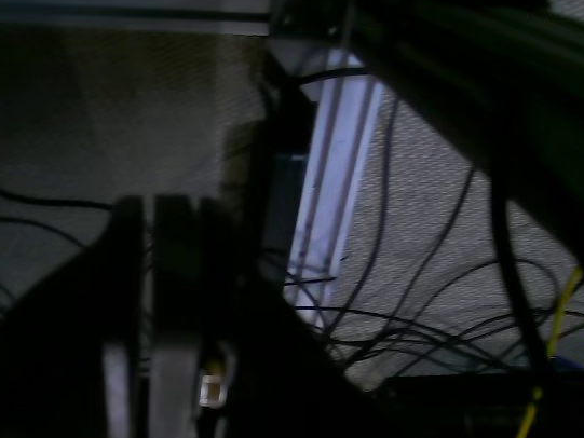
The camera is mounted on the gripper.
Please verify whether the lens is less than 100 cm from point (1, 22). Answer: Yes.
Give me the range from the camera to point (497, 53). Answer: Looks like 30.5 cm.
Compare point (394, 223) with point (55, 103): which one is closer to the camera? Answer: That's point (55, 103).
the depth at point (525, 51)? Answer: Roughly 29.1 cm from the viewpoint.
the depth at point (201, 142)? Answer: Looks like 66.8 cm.
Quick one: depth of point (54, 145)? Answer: It's roughly 63.9 cm from the lens.
